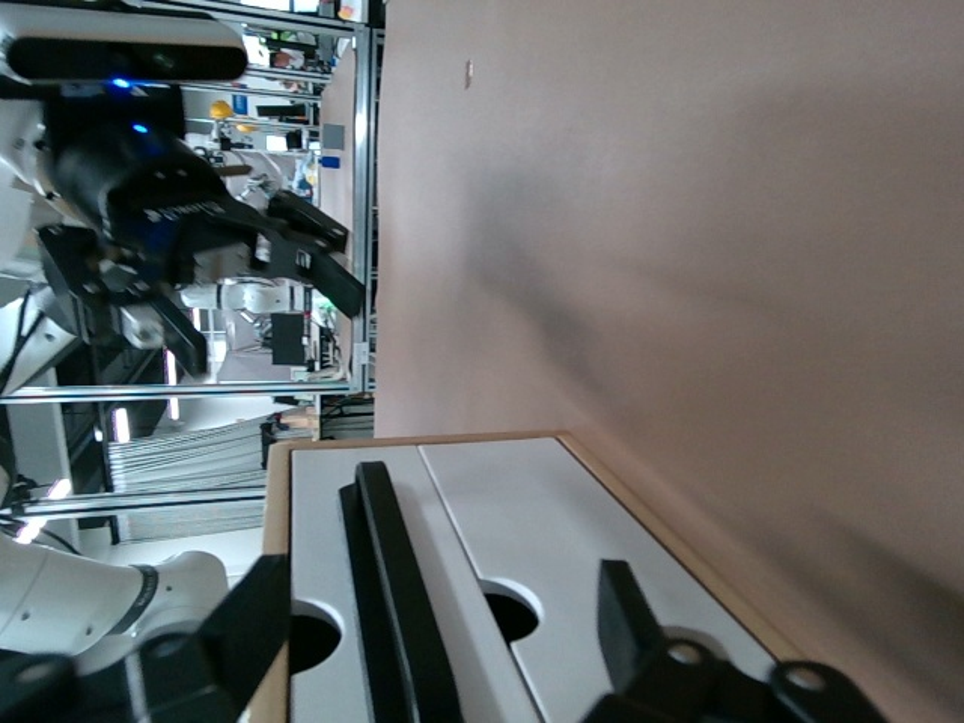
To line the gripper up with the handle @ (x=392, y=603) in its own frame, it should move 0.02 meters left and 0.03 meters down.
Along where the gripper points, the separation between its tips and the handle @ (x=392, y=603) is 0.04 meters.
